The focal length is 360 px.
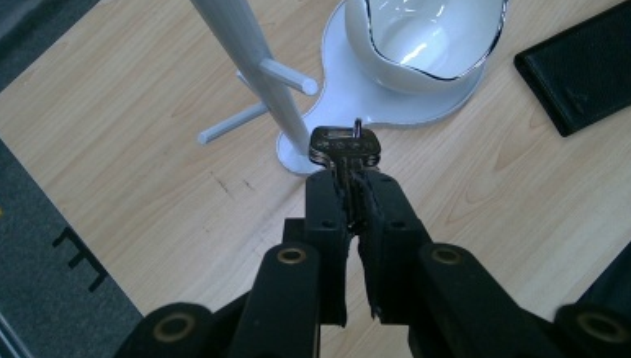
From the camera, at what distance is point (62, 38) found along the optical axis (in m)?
0.42

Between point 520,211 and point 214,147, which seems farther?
point 214,147

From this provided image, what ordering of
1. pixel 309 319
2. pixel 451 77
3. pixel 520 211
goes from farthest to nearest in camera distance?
pixel 520 211
pixel 451 77
pixel 309 319

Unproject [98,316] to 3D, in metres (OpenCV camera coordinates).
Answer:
(-0.617, 0.391, 0.996)

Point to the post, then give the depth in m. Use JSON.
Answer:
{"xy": [236, 33], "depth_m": 0.151}

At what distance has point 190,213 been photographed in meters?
0.37

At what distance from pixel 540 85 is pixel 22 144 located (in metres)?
0.56

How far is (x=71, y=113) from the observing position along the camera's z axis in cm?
40.4

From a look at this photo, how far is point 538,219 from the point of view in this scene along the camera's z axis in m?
0.34

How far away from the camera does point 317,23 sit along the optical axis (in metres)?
0.39

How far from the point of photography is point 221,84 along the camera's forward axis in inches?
15.44

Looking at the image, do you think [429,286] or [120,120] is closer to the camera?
[429,286]

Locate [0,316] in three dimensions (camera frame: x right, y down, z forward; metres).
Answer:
(-0.927, 0.404, 1.029)

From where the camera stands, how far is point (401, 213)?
84 millimetres

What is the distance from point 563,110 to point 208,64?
1.201ft

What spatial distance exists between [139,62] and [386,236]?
1.383ft

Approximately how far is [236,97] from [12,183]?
112.0 centimetres

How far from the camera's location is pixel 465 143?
0.35 meters

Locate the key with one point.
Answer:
[342,144]
